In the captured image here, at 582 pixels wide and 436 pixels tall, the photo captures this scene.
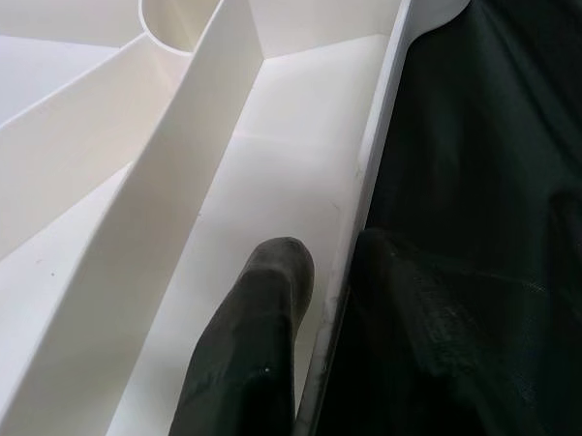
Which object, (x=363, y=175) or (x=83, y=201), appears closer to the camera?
(x=363, y=175)

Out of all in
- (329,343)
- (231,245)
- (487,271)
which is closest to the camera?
(329,343)

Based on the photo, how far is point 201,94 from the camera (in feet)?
0.490

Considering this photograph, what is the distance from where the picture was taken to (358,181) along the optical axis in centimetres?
9.2

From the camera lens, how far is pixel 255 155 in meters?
0.163

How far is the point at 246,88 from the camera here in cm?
17.9

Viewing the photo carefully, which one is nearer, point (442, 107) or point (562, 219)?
point (562, 219)

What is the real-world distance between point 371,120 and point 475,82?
0.071 m

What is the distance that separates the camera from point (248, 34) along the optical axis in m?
0.175

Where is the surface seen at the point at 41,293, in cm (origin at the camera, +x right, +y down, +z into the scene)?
(-9.7, 2.9, 15.1)

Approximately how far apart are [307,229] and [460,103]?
0.240ft

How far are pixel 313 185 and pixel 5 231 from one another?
0.127 m

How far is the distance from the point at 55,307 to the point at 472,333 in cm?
9.3

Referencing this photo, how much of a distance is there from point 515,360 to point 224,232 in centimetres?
10.0

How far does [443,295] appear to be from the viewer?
0.219 feet

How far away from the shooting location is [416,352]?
0.060 metres

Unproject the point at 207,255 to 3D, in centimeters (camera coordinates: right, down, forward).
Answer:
(-3.0, 1.4, 14.3)

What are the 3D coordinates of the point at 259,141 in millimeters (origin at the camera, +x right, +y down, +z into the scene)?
(-14, -32, 167)

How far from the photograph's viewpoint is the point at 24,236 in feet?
0.539

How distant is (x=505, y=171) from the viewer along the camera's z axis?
126 mm

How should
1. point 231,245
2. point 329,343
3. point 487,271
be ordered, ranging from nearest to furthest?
point 329,343 → point 487,271 → point 231,245

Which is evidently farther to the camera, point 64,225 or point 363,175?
point 64,225
